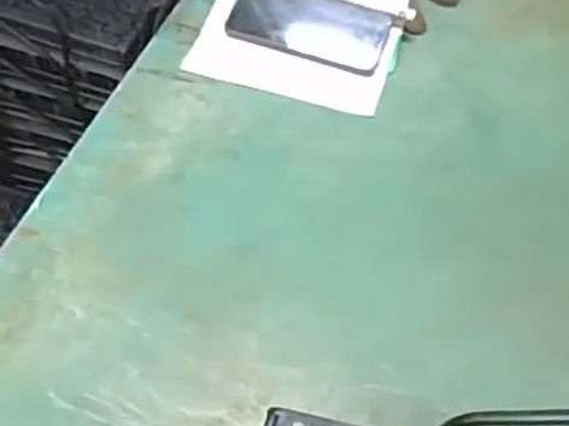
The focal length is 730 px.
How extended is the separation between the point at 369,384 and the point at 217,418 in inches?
4.25

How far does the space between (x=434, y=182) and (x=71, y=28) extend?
0.665 metres

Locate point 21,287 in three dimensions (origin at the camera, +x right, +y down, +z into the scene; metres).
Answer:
(-0.197, 0.056, 0.553)

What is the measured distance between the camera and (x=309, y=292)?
0.561 meters

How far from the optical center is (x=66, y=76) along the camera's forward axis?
1.156 m

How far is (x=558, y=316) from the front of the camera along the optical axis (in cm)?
56.4

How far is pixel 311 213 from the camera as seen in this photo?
24.18 inches

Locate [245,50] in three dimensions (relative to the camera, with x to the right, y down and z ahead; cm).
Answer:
(-4.1, -16.9, 75.9)

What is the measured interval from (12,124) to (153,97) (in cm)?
66.0

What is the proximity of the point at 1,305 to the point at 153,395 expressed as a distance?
136mm

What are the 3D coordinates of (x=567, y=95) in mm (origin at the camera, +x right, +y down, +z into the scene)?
(289, -119, 737)

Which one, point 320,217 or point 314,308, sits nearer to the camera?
point 314,308

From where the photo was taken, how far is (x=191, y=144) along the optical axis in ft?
2.155

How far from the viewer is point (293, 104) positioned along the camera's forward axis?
0.714 metres

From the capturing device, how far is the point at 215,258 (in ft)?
1.889

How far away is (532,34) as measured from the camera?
807 mm

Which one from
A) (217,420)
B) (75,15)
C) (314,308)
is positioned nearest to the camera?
(217,420)

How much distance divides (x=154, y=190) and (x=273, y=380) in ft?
0.672

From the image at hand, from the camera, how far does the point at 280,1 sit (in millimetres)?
781

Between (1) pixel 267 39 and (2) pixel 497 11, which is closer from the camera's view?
(1) pixel 267 39

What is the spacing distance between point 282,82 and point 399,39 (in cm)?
14.0

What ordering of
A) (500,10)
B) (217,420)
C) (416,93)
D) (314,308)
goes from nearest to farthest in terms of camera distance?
(217,420), (314,308), (416,93), (500,10)
